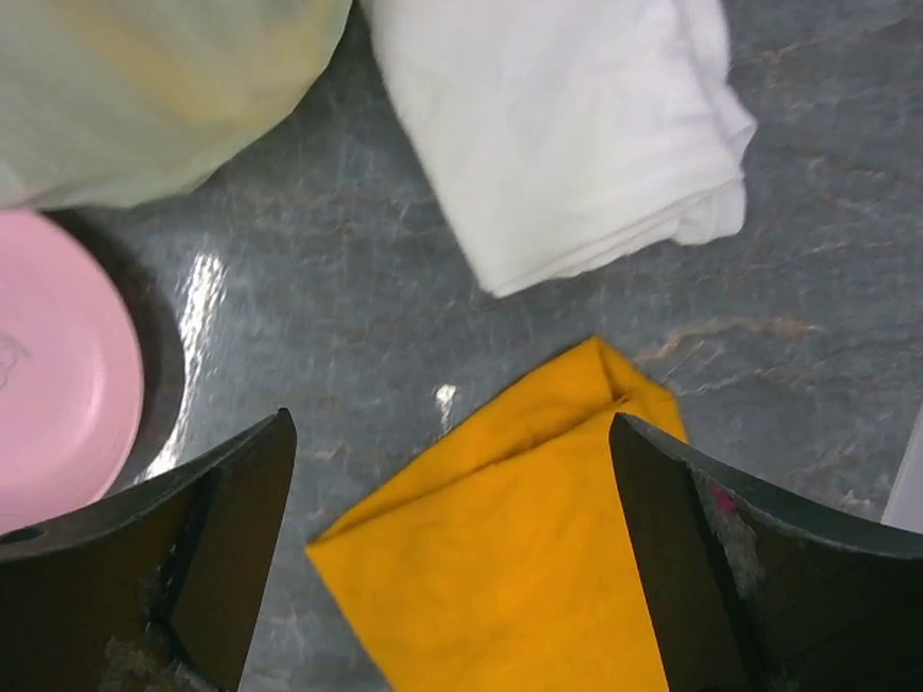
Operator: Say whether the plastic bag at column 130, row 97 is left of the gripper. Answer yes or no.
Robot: yes
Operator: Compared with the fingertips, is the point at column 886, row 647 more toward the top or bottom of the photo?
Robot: bottom
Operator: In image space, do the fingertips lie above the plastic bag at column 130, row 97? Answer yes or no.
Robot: no
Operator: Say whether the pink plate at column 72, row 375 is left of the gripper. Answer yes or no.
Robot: yes
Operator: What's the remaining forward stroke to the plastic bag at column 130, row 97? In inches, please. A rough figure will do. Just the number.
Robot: 5
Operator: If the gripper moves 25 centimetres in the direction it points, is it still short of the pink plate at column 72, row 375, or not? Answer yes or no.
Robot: no
